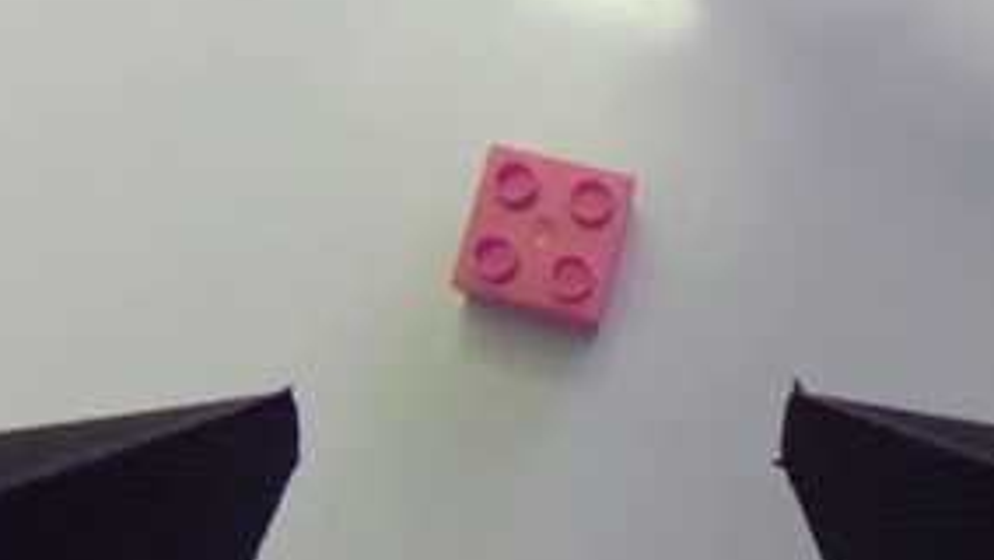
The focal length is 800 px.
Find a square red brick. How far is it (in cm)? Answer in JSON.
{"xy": [544, 239], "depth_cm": 16.0}
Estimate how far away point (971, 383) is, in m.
0.16
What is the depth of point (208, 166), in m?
0.19
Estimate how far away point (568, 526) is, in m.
0.16
